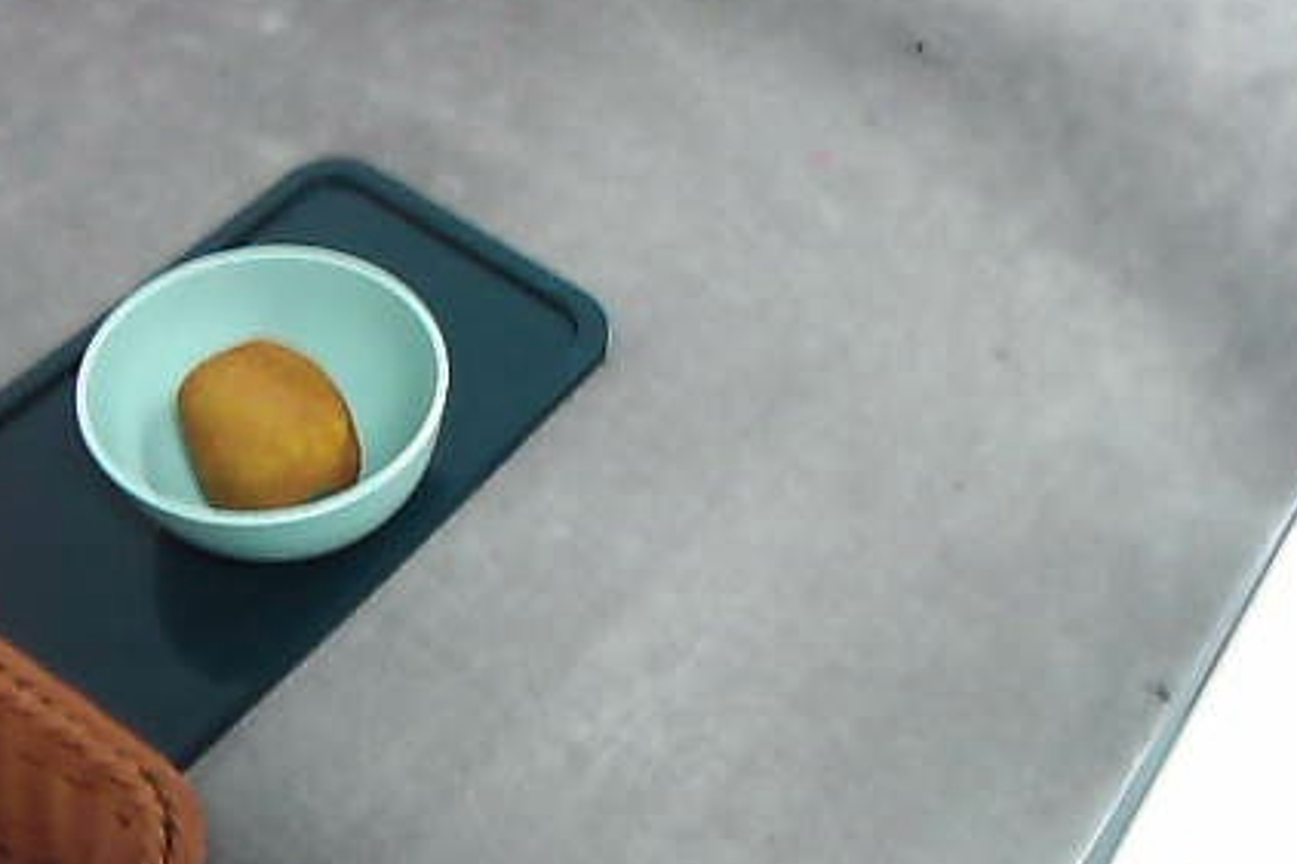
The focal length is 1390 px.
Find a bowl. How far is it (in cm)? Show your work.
Position in the image: (130, 456)
Edge pixels: (75, 402), (447, 402)
Size in the image = 447 - 75 = 372 px
True size ≈ 12.1 cm
Depth = focal length × true size / size in the image = 1390 × 12.1 / 372 = 45.2 cm
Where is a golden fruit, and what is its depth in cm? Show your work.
Position in the image: (268, 425)
Edge pixels: (189, 448), (344, 401)
Size in the image = √((344 - 189)² + (448 - 401)²) = 162 px
True size ≈ 5.5 cm
Depth = focal length × true size / size in the image = 1390 × 5.5 / 162 = 47.2 cm
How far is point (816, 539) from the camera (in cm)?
52.4
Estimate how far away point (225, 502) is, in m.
0.48
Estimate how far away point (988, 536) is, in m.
0.53
